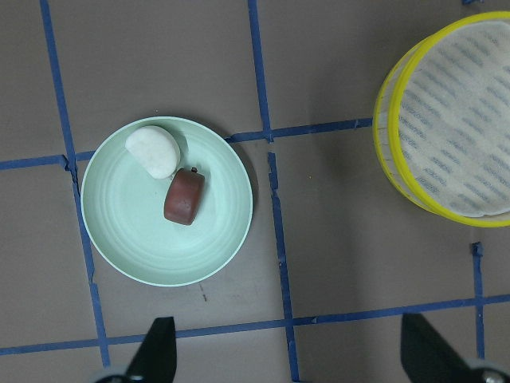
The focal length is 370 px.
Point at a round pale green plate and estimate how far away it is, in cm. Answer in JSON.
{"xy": [158, 251], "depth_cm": 45.6}
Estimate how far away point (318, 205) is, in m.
0.459
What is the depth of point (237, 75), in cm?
43.8
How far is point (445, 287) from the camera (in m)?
0.473
